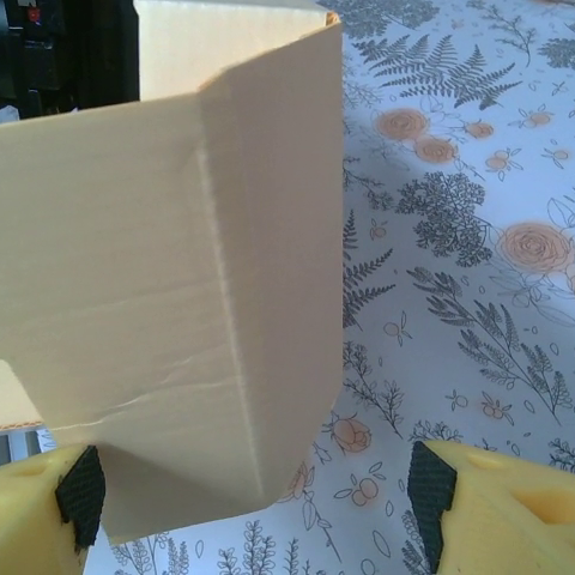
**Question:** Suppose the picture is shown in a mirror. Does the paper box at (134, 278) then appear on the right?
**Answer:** yes

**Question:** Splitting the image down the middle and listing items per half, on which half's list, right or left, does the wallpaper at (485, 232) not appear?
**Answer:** left

